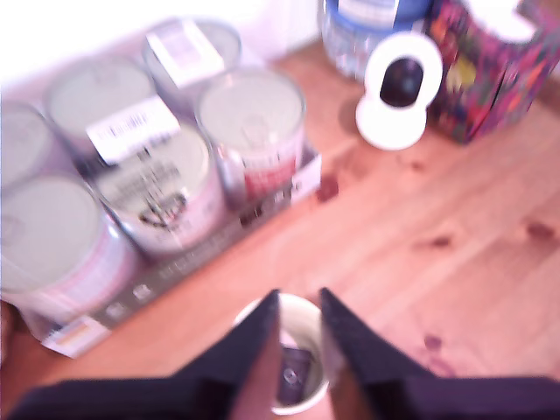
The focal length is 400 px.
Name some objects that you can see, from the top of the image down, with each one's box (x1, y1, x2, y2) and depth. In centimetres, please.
- colorful tissue box: [427, 0, 560, 144], 40.6 cm
- clear plastic water bottle: [321, 0, 431, 81], 50.0 cm
- metal food can: [143, 19, 242, 115], 41.1 cm
- cardboard can tray: [3, 29, 322, 358], 34.8 cm
- metal food can: [45, 57, 157, 160], 36.9 cm
- small black object: [380, 59, 424, 108], 41.6 cm
- metal food can: [196, 69, 305, 202], 35.2 cm
- metal food can: [1, 102, 78, 189], 33.5 cm
- metal food can: [95, 123, 228, 256], 31.2 cm
- metal food can: [1, 176, 141, 325], 28.8 cm
- white cup: [234, 293, 329, 416], 32.1 cm
- small black object: [277, 347, 312, 406], 32.7 cm

